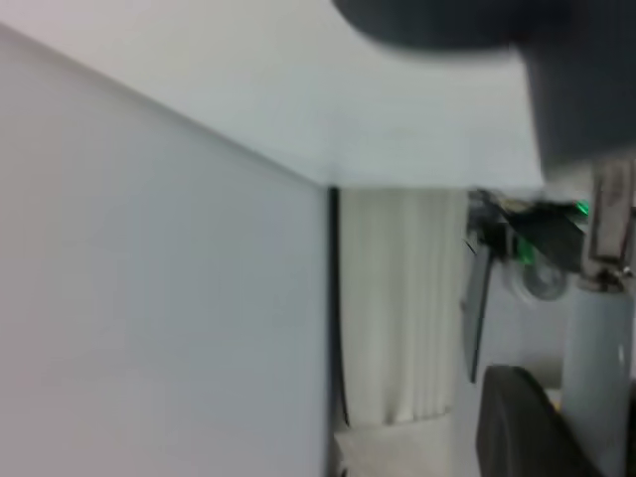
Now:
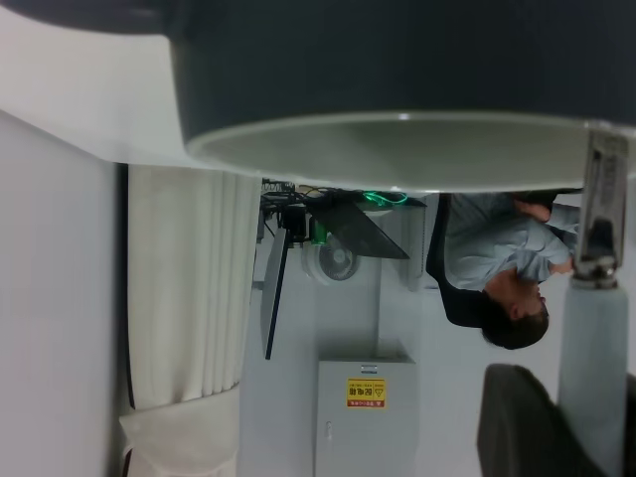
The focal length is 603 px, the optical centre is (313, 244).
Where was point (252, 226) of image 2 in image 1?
[459, 246]
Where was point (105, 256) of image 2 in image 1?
[320, 278]
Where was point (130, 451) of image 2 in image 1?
[346, 469]
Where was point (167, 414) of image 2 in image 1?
[381, 436]
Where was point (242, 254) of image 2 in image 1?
[451, 275]
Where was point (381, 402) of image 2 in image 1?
hidden
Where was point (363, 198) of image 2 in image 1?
[576, 210]
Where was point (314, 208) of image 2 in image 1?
[517, 223]
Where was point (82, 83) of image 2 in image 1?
[314, 116]
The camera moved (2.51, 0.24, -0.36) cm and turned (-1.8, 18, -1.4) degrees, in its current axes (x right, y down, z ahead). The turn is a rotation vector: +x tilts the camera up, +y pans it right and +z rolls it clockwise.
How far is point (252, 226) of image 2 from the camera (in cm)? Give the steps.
Same point in image 1: (459, 246)
Lens distortion: small
Corrected for the turn = (459, 246) rotated by (1.8, -18, 1.4) degrees = (267, 228)
Disparity in x = 267 - 252 = 15 px
Pixels from centre = 267 - 313 = -46 px
Depth = (focal length * move right - pixels from centre * move ahead) / disparity = (603 * 2.51 - (-46) * (-0.36)) / 15 = (1513.53 - 16.56) / 15 = 1496.97 / 15 = 99.8 cm
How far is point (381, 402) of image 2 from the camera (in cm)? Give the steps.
Same point in image 1: hidden, so can't triangulate
Depth by eye ~ 360.0 cm
